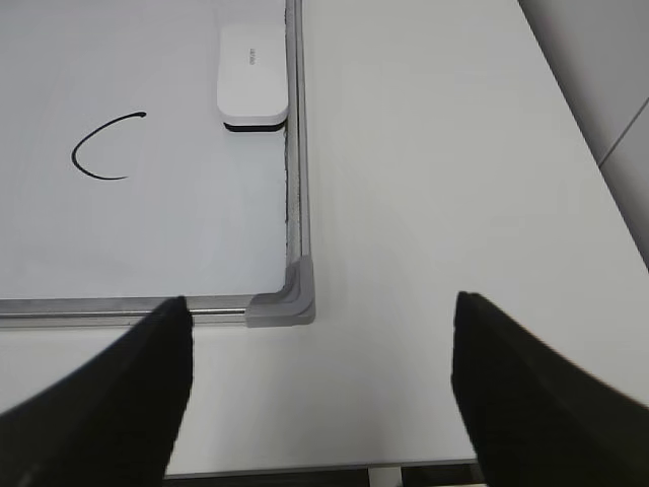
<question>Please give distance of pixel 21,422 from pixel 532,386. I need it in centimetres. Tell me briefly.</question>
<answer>It's about 7.7 cm.</answer>
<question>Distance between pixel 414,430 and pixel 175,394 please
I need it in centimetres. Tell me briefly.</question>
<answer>I get 23.6 cm.</answer>
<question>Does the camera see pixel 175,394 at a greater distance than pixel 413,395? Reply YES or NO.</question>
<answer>NO</answer>
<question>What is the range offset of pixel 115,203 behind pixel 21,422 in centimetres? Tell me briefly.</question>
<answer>31.8 cm.</answer>
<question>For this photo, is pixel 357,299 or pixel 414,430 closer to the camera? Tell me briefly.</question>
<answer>Should be pixel 414,430.</answer>
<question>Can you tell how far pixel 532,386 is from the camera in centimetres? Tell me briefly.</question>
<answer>That's 8.1 cm.</answer>
